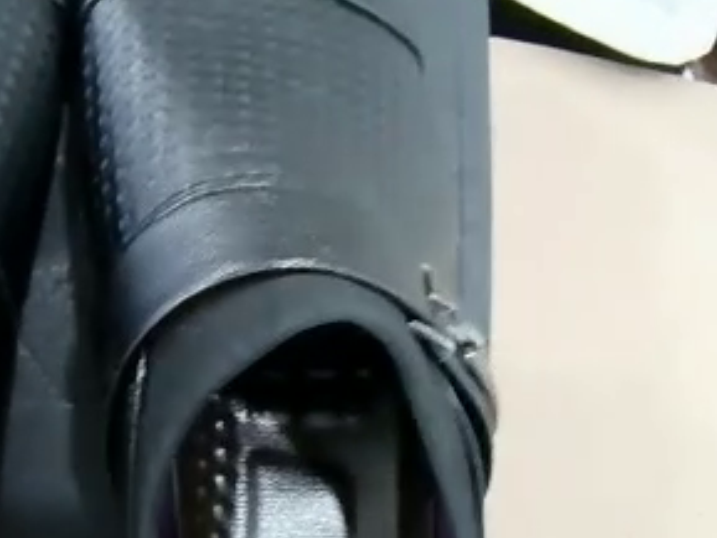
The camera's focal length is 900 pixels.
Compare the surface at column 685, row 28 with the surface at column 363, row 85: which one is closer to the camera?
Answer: That's the surface at column 363, row 85.
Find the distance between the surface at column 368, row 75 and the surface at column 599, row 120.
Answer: About 0.222 meters apart.
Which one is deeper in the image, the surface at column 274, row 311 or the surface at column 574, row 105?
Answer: Looks like the surface at column 574, row 105.
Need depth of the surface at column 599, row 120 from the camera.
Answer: The surface at column 599, row 120 sits about 0.393 meters away.
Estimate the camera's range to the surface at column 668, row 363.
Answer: Its depth is about 0.363 meters.
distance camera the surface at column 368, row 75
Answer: Around 0.199 meters.
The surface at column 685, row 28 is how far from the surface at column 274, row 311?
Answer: About 0.325 meters apart.
